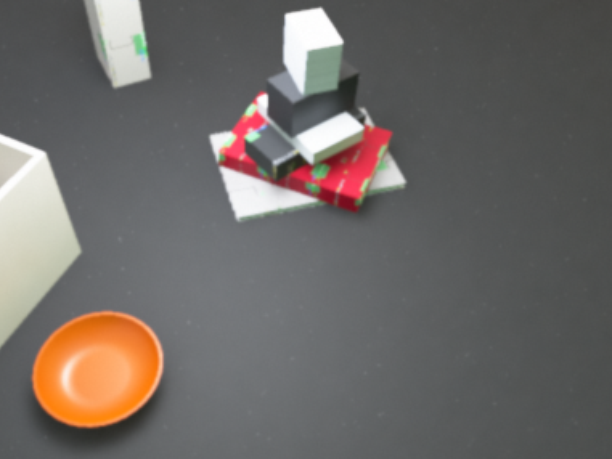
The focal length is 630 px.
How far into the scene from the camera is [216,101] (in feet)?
3.247

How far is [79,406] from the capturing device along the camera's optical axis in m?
0.650

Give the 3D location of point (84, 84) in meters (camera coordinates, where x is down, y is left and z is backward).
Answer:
(-0.230, 0.352, -0.999)

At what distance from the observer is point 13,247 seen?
0.660 meters

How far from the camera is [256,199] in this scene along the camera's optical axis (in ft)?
2.792

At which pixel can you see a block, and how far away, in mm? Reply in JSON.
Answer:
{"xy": [312, 52], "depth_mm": 731}

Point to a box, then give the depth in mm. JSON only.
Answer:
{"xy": [312, 106], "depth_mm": 794}

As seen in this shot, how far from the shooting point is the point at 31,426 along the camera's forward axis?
2.094 ft

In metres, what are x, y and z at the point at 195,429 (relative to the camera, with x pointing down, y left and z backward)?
(0.212, 0.118, -0.650)

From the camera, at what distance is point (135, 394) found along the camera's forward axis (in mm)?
662

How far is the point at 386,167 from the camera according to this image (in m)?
0.905

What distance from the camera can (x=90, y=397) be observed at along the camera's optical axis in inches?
25.98

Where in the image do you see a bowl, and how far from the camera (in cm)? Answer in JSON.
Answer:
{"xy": [97, 369], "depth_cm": 68.1}
